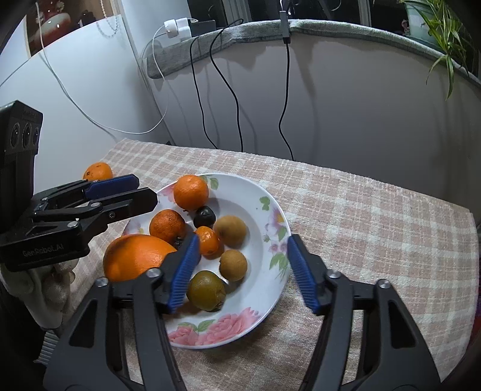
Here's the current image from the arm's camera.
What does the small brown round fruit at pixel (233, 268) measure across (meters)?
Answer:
The small brown round fruit at pixel (233, 268): about 0.022m.
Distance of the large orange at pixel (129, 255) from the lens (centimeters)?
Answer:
I'd estimate 10.8cm.
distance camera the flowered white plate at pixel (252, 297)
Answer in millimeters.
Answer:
It's 123mm away.
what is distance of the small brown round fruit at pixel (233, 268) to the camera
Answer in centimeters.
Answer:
Roughly 13.9cm from the viewpoint.
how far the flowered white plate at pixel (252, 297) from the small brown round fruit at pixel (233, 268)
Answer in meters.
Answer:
0.029m
